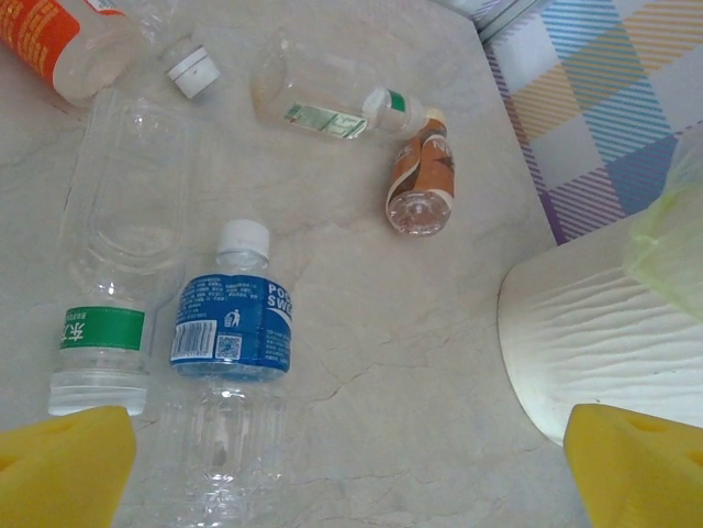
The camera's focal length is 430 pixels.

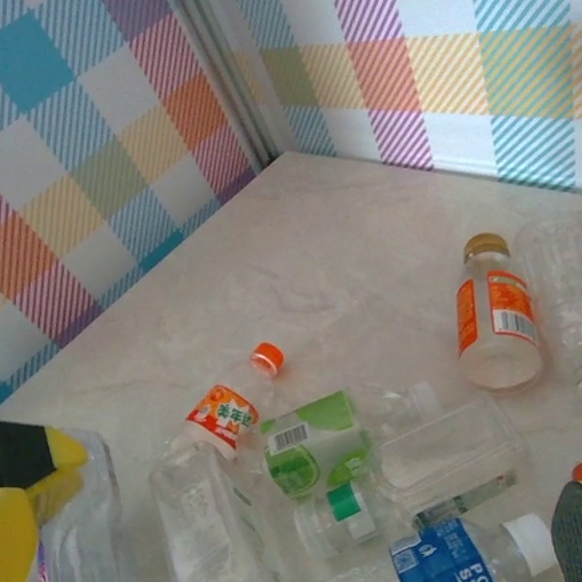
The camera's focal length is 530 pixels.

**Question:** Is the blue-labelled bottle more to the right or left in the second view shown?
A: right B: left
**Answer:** A

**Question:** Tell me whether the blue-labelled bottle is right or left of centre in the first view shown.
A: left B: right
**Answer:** A

